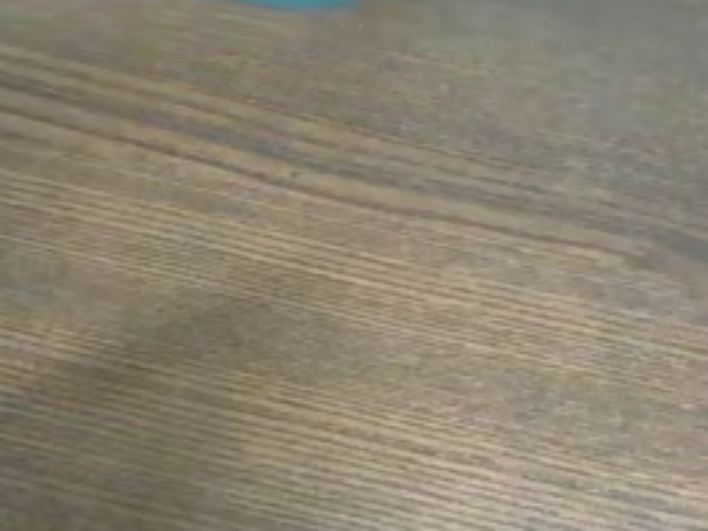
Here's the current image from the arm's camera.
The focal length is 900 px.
depth at pixel <490, 366>: 245 mm
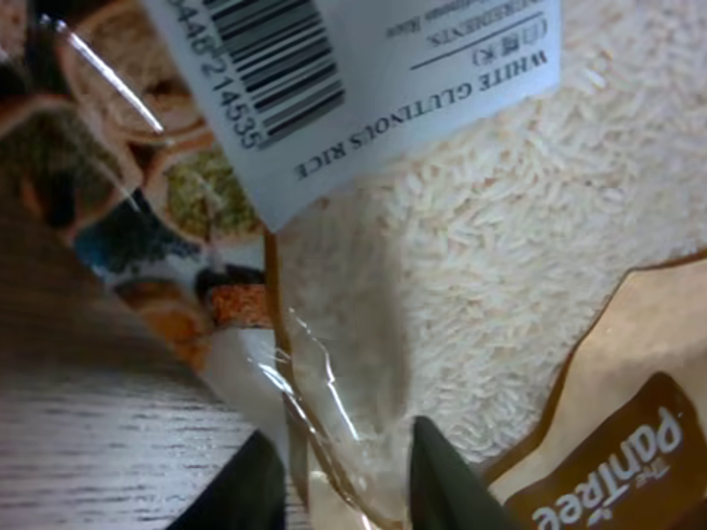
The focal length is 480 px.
depth at pixel <44, 50>: 63 mm
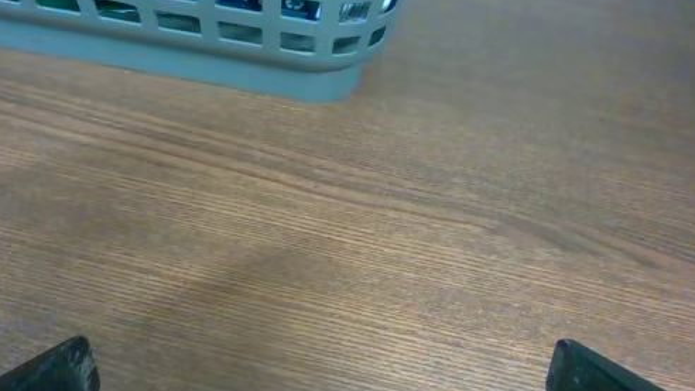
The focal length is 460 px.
depth at pixel <9, 92>: 278 mm
